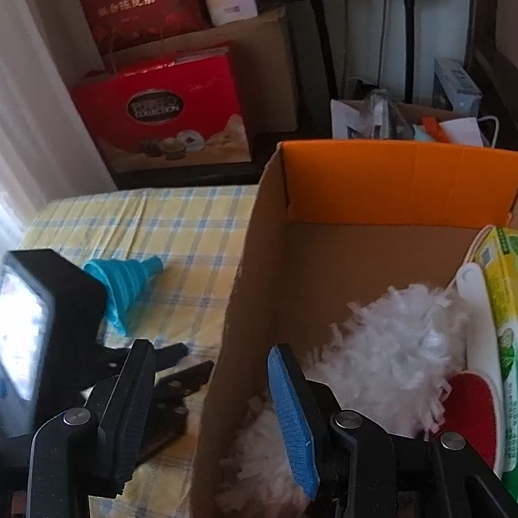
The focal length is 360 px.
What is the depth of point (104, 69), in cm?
64.7
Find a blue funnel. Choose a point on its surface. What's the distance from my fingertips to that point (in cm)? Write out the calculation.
Where the fingertips would meet: at (212, 356), depth ~ 12.9 cm
Blue funnel: at (123, 278), depth ~ 30.4 cm
Ahead = object depth - fingertip depth = 30.4 - 12.9 = 17.5 cm
Right of the fingertips ~ -7.5 cm
Down from the fingertips ~ -1.8 cm
Straight-line distance = sqrt(ahead**2 + right**2 + down**2) = sqrt(17.5**2 + (-7.5)**2 + (-1.8)**2) = 19.1 cm
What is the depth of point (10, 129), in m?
0.478
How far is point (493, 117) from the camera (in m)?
0.534
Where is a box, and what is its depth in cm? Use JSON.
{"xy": [161, 112], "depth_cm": 64.7}
